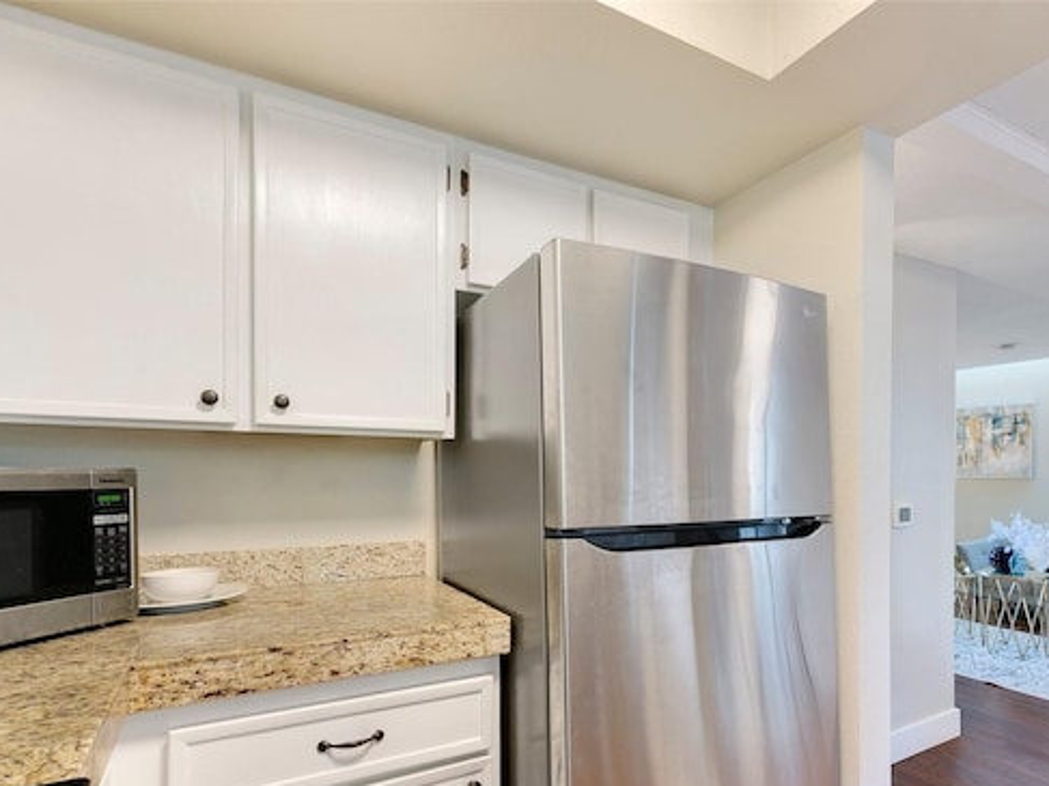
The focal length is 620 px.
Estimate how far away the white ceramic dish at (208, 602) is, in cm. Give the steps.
Endpoints: (139, 611), (248, 589)
Real span ≈ 24.6 cm
Apparent span = √((248 − 139)² + (611 − 589)²) = 111 px
Distance from the camera = focal length × real span ÷ apparent span = 620 × 24.6 ÷ 111 = 137.4 cm
